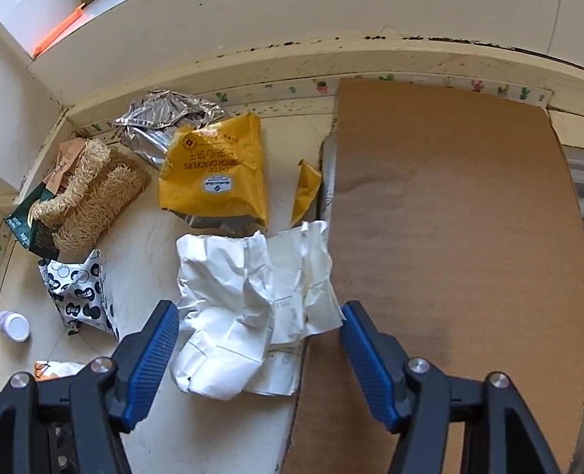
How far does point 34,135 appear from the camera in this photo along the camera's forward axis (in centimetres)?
19.6

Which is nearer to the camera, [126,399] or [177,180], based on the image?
[126,399]

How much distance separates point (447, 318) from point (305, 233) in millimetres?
76

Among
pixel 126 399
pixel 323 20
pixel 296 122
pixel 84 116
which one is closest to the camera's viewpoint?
pixel 126 399

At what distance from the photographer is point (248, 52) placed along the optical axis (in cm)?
18.2

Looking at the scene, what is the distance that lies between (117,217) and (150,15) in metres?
0.152

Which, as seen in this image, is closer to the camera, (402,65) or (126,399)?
(126,399)

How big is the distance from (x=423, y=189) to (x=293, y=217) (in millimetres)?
71

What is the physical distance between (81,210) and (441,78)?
261 mm

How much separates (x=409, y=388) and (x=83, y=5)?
366mm

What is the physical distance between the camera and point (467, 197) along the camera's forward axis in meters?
0.140

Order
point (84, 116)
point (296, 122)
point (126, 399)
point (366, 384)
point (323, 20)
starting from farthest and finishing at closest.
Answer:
1. point (84, 116)
2. point (296, 122)
3. point (323, 20)
4. point (366, 384)
5. point (126, 399)

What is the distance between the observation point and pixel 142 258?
178 mm

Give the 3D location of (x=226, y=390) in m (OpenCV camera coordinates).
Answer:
(-0.025, 0.062, 0.107)

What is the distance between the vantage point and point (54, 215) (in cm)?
15.6

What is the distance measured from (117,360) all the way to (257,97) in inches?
7.65

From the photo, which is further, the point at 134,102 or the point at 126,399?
the point at 134,102

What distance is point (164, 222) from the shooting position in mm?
185

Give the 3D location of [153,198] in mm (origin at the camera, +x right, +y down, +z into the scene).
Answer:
(-97, -27, 196)

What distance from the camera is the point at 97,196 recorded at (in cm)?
16.6

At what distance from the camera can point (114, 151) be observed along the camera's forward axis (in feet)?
0.556

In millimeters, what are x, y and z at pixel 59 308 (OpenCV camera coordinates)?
(-151, 50, 150)

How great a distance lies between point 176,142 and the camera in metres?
0.136
